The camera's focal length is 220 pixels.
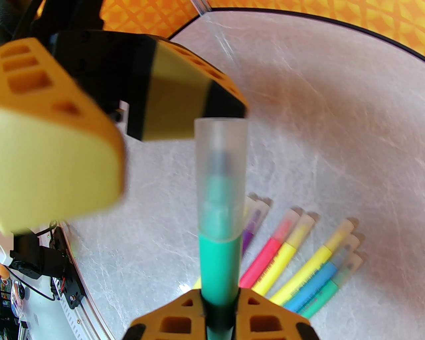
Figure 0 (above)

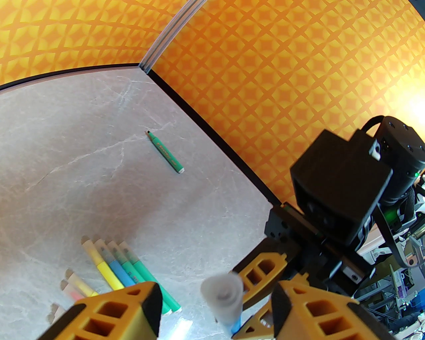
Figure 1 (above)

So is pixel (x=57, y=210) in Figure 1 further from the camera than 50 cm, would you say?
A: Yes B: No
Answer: B
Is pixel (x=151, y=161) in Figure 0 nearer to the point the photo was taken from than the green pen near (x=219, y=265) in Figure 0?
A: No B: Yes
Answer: A
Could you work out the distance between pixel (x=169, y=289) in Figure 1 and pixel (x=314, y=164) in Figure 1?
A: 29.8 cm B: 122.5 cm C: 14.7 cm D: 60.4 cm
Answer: A
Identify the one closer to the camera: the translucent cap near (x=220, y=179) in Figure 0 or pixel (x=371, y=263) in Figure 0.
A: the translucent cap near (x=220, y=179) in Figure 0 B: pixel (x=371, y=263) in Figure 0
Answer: A
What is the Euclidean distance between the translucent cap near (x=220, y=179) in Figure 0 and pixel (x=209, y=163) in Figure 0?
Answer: 0.5 cm
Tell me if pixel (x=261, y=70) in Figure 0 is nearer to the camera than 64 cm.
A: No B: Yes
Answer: B
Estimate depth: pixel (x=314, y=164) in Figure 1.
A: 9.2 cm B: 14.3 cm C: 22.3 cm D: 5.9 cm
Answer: A
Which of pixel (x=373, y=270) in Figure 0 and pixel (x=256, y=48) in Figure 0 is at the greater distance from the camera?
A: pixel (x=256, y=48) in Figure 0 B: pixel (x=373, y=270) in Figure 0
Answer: A
